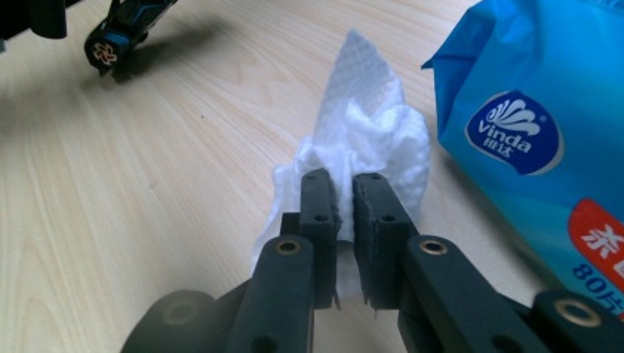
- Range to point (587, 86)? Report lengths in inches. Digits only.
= 3.4
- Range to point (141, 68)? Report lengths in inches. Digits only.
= 11.1
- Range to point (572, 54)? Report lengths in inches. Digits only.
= 3.5
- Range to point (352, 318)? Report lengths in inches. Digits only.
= 4.8
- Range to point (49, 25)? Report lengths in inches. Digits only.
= 10.2
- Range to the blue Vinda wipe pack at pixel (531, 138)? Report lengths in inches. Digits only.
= 4.0
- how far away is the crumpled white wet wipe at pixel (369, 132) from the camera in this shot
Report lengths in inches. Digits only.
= 4.0
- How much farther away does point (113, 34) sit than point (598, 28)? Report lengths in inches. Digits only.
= 6.8
